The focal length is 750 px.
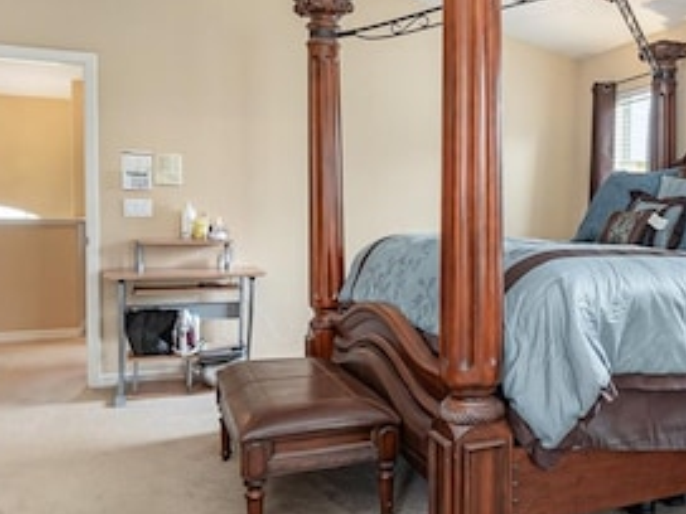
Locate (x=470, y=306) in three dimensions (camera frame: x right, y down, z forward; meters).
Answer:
(0.37, 0.14, 2.07)

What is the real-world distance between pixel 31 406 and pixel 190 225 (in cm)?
140

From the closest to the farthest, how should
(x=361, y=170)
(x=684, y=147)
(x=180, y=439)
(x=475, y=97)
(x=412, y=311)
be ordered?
(x=475, y=97), (x=412, y=311), (x=180, y=439), (x=684, y=147), (x=361, y=170)

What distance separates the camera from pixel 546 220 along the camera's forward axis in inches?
236

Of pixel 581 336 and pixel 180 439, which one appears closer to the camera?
pixel 581 336

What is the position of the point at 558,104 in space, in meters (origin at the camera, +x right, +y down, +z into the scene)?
(1.80, -1.26, 5.94)

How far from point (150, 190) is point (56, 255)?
2.41m

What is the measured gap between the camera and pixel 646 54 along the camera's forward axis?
13.8 ft

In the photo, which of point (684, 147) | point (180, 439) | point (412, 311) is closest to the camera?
point (412, 311)

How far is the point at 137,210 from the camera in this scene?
17.2 ft

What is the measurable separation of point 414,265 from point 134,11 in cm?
314

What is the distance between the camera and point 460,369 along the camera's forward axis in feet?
6.85

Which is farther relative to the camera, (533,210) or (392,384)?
(533,210)

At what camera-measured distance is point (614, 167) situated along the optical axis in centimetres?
547

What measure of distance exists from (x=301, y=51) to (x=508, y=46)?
1.63 metres

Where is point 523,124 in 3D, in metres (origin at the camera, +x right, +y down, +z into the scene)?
(1.47, -1.07, 5.85)

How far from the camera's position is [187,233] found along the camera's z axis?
5.23 meters

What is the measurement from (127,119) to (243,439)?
3.24 meters

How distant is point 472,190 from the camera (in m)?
2.04

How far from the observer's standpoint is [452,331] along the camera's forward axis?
2100 mm

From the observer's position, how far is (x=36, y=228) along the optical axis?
7.22 metres

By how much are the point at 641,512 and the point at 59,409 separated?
3.39 m

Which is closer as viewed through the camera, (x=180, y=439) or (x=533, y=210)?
(x=180, y=439)
